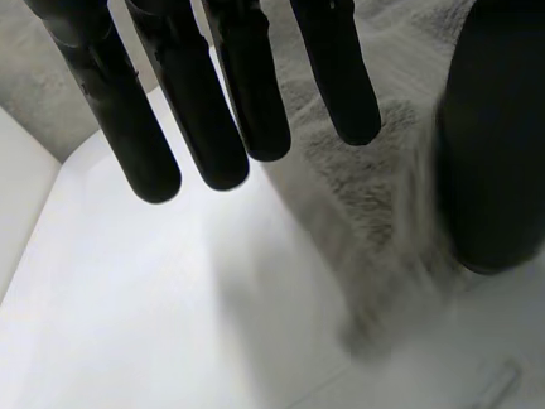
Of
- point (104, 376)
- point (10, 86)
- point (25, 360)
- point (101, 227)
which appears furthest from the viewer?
point (10, 86)

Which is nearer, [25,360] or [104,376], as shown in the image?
[104,376]

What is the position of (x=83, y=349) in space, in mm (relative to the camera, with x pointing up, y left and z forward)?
(-79, 102, 275)

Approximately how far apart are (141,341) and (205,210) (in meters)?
0.09

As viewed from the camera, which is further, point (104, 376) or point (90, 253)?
point (90, 253)

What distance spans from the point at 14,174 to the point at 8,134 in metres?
0.07

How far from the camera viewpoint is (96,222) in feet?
1.29

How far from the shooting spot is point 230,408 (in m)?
0.18

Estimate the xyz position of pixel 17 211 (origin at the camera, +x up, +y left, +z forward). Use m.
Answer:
(-0.007, 0.244, 0.493)

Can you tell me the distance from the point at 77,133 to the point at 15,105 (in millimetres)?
73

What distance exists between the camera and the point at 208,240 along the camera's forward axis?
275 millimetres

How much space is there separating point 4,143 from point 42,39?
13.0 cm

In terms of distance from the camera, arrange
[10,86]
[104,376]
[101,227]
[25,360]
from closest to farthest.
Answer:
[104,376] → [25,360] → [101,227] → [10,86]

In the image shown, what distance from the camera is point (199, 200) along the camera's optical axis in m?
0.32

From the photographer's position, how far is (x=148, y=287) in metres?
0.28

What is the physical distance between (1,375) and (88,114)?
392 mm

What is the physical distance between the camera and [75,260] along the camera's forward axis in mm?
367

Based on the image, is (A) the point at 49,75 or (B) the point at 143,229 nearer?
(B) the point at 143,229

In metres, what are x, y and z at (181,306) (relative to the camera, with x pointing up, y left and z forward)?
(-0.050, 0.045, 0.248)

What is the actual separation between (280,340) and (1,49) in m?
0.55

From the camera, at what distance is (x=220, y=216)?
11.17 inches

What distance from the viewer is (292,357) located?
18.1 centimetres

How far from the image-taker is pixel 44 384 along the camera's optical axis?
10.77 inches
